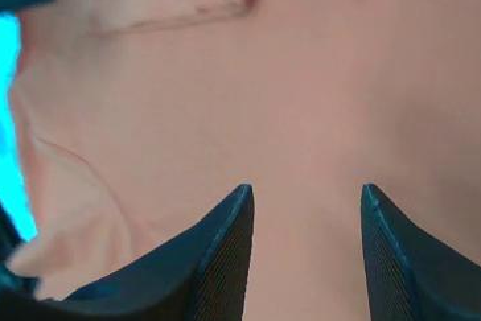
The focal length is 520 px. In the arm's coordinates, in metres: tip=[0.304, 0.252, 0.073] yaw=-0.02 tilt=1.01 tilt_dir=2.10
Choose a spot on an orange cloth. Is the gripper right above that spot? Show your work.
Orange cloth: at (312, 29)
Going straight down, the gripper lands at: (407, 172)
Gap right in the picture: about -0.044 m
Gap up in the picture: about 0.056 m
Picture right, in the arm's axes = (cos(yaw), sin(yaw)) = (cos(-0.02), sin(-0.02)) = (1.000, -0.020)
Picture up, in the arm's axes = (-sin(yaw), cos(yaw)) = (0.020, 1.000)
Move = gap right * picture right + gap up * picture up = -0.044 * (1.000, -0.020) + 0.056 * (0.020, 1.000) = (-0.043, 0.057) m
Goal = tip + move = (0.304, 0.252) + (-0.043, 0.057) = (0.261, 0.309) m
Length of the move = sqrt((-0.043)^2 + 0.057^2) = 0.071 m
Lined up (within 0.02 m)? 0.071 >= 0.02, so no
